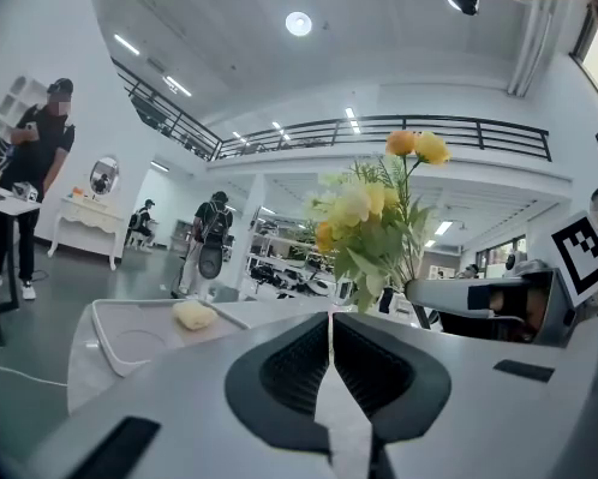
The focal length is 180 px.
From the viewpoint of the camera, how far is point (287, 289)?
2.795 meters

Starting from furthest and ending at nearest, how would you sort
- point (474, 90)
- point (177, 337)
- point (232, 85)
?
1. point (232, 85)
2. point (474, 90)
3. point (177, 337)

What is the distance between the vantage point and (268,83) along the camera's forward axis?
11.809 ft

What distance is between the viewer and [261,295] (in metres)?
3.396

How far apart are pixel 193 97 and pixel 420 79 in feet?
19.827

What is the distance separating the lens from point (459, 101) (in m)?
1.957

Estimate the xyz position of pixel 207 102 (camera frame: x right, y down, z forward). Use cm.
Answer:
(-292.8, -401.7, 446.2)

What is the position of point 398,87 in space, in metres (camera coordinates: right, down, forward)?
(1.884, -3.087, 2.576)

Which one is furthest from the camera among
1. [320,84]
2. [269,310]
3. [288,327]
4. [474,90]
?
[320,84]

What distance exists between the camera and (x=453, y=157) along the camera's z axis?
5.576 feet

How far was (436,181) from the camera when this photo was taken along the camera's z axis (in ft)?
6.641

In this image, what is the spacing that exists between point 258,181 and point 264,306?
3220 millimetres

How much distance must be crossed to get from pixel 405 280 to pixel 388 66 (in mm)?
4181

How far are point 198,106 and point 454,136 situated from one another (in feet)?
21.742

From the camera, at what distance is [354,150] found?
2468 mm

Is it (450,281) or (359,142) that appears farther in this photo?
(359,142)

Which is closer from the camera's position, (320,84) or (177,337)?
(177,337)

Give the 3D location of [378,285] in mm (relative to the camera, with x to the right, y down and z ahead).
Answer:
(75, 45, 160)

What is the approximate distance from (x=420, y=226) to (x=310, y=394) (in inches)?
6.44

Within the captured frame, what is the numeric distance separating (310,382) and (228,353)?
50 millimetres

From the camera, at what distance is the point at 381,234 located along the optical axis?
156mm

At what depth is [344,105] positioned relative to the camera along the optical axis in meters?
3.336

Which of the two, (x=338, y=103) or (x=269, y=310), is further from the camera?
(x=338, y=103)
